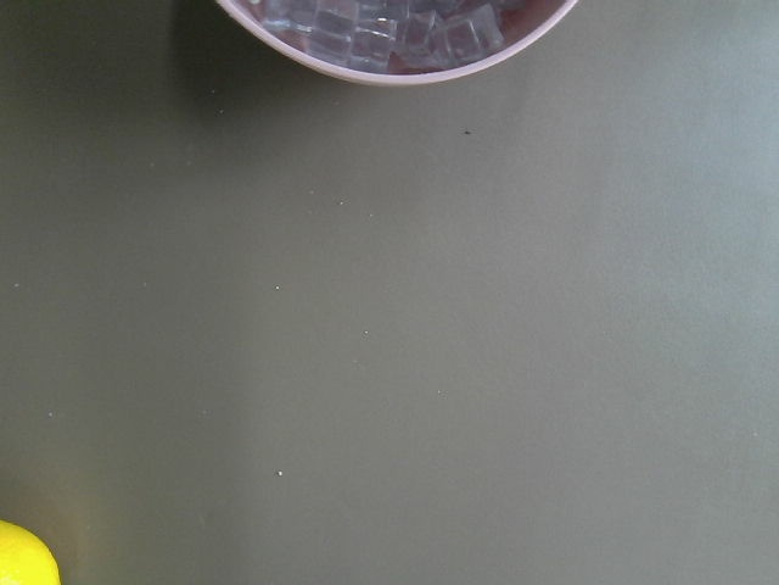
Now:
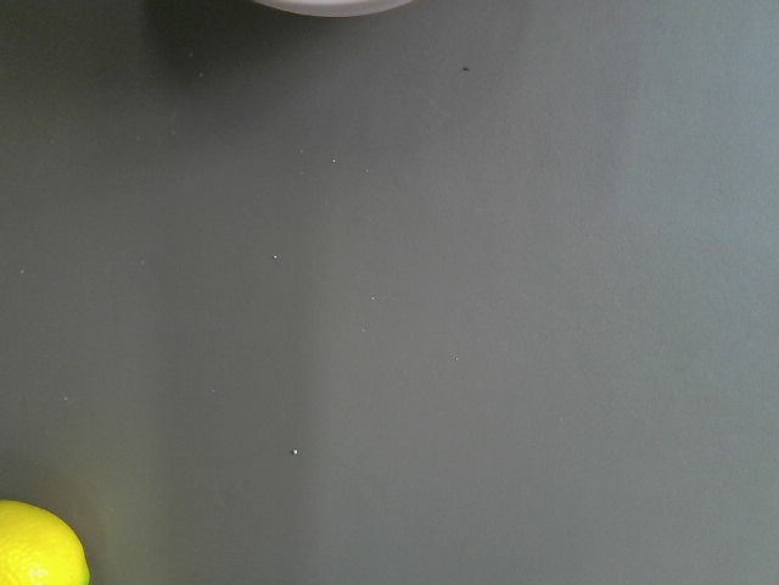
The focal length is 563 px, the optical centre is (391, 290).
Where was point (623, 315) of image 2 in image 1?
[586, 359]
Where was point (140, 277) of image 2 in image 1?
[141, 298]
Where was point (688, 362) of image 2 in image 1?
[636, 403]
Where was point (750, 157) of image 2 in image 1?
[698, 232]
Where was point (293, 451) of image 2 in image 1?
[278, 472]
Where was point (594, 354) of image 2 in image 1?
[559, 392]
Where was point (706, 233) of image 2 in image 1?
[658, 293]
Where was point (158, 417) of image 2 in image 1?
[147, 436]
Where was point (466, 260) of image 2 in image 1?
[454, 302]
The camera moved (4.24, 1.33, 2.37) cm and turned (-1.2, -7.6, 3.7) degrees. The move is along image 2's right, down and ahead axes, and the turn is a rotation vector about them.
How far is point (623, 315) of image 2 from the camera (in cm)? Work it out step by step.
In image 1: (586, 359)
Lens distortion: small
Without the rotation = (586, 359) rotated by (1.2, 7.6, -3.7) degrees = (678, 335)
Shift in x = 678 − 623 = 55 px
Pixels from centre = 678 − 391 = 287 px
Depth = (focal length × move right − pixels from centre × move ahead) ÷ shift = (563 × 4.24 − 287 × 2.37) ÷ 55 = (2387.12 − 680.19) ÷ 55 = 1706.93 ÷ 55 = 31.0 cm
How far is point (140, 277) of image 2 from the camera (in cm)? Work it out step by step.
In image 1: (141, 298)
Lens distortion: small
Without the rotation = (141, 298) rotated by (1.2, 7.6, -3.7) degrees = (227, 299)
Shift in x = 227 − 140 = 87 px
Pixels from centre = 227 − 391 = -164 px
Depth = (focal length × move right − pixels from centre × move ahead) ÷ shift = (563 × 4.24 − (-164) × 2.37) ÷ 87 = (2387.12 − (-388.68)) ÷ 87 = 2775.8 ÷ 87 = 31.9 cm
